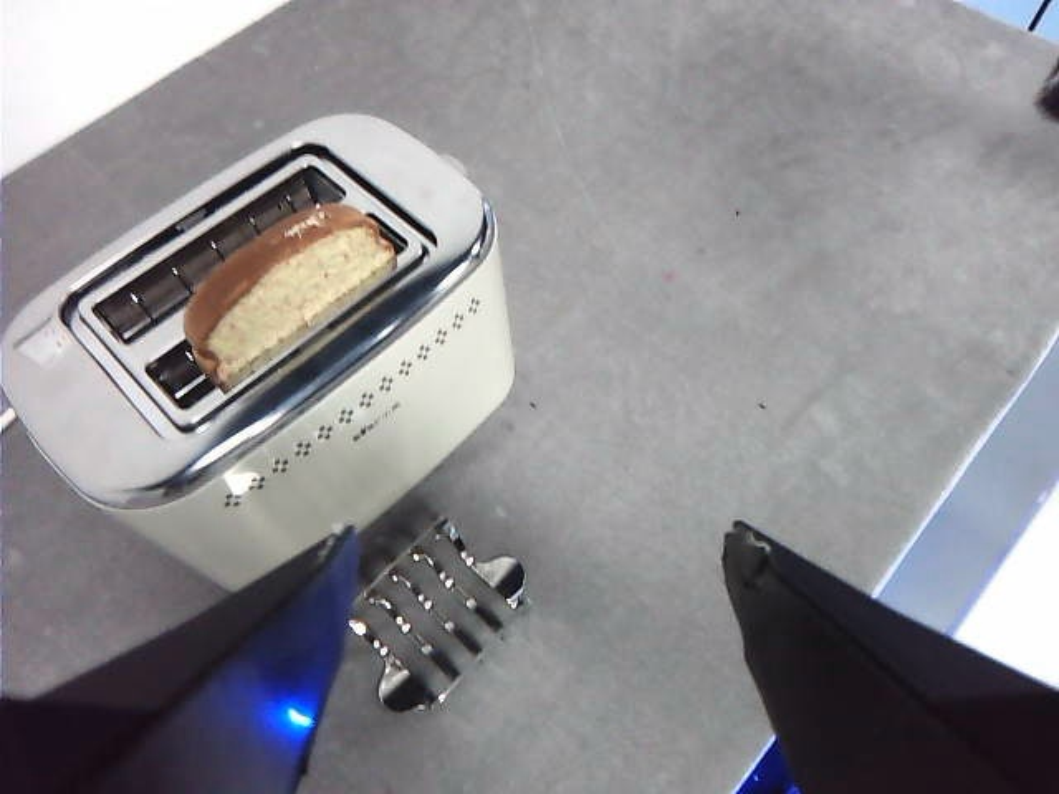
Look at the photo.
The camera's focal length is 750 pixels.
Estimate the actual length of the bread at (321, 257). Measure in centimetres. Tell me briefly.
Looks like 9.9 cm.
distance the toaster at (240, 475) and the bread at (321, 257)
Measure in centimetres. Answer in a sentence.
It's about 11.2 cm.
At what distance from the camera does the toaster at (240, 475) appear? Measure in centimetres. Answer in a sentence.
It's 36.1 cm away.
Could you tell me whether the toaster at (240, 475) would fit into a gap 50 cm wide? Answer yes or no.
Yes
